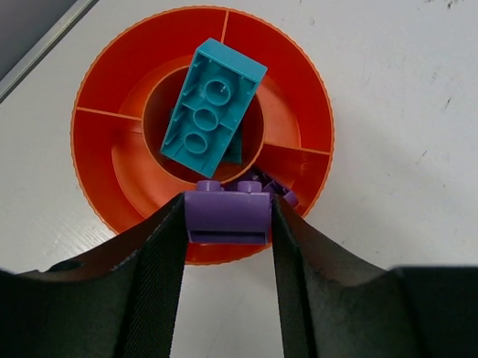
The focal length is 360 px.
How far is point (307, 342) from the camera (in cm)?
6.2
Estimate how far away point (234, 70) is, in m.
0.155
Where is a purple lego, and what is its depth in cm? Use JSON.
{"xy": [226, 216], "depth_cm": 14.1}
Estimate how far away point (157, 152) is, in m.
0.184
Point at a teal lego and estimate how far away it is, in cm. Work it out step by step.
Position in the image: (211, 109)
Opposite edges: (180, 93), (239, 123)
Size in pixels = sqrt((239 - 180)^2 + (123 - 93)^2) = 66 px
Physical size ≈ 3.1 cm
Distance from the camera = focal length * physical size / size in pixels = 360 * 3.1 / 66 = 16.9 cm
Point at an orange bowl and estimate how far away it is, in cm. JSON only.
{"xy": [99, 142], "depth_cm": 22.3}
